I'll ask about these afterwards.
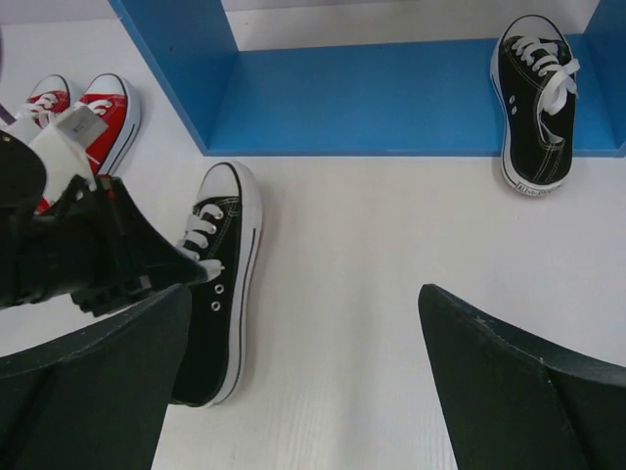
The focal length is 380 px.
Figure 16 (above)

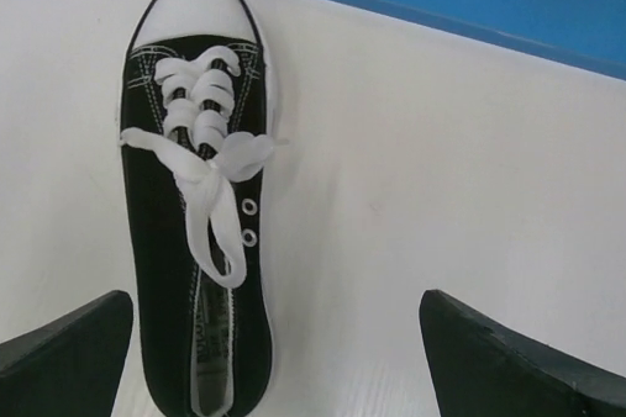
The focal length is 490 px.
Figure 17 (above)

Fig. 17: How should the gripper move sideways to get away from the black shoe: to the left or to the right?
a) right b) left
a
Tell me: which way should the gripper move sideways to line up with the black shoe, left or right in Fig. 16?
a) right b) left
a
